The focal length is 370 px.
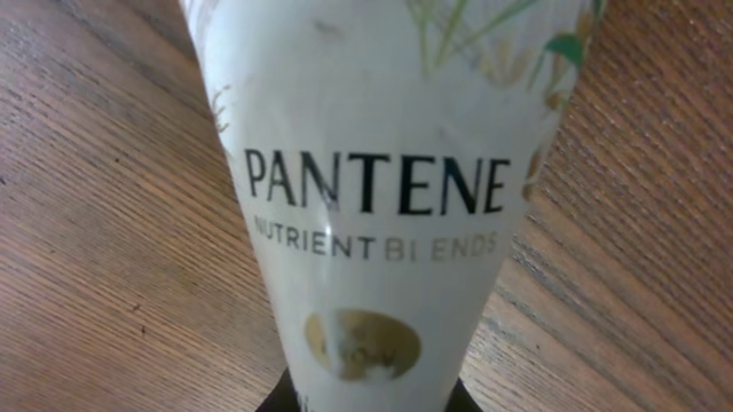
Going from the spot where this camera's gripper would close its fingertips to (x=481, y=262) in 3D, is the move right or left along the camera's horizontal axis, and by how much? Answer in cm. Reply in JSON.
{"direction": "right", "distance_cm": 1.9}

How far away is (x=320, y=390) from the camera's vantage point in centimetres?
6.5

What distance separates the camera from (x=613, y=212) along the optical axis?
3.67 inches

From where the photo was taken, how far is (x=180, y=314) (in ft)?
0.359

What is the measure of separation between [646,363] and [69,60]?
17.4 centimetres

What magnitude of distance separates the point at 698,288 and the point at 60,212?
17.4 centimetres

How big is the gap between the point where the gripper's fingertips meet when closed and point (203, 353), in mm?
54

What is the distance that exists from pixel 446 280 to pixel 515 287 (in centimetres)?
5.4

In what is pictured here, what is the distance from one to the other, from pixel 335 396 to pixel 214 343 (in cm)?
6.5

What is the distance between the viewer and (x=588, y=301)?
0.103m

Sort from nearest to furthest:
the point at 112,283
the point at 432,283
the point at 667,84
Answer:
the point at 432,283 → the point at 667,84 → the point at 112,283

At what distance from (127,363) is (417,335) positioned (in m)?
0.106

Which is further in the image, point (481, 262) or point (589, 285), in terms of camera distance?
point (589, 285)

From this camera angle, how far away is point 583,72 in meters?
0.081

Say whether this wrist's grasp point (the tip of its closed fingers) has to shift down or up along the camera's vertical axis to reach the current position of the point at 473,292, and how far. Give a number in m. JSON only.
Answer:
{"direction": "up", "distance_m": 0.020}

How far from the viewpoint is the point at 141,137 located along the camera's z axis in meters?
0.090

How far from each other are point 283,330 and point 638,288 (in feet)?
0.316

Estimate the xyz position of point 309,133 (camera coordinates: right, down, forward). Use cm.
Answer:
(-0.7, -1.0, 5.0)

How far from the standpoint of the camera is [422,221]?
53 millimetres

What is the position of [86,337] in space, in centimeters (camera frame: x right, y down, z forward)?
(-8.6, 4.1, 11.4)

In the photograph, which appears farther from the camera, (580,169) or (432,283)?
(580,169)

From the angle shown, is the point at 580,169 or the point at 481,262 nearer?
the point at 481,262

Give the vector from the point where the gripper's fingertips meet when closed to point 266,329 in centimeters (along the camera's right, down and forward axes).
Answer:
(-2.9, 0.2, 1.5)

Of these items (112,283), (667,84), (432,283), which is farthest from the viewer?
(112,283)

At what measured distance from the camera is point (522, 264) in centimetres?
10.0

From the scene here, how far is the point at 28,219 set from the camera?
0.326ft

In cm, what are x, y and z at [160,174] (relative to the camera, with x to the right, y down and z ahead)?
(-5.1, -0.8, 9.4)
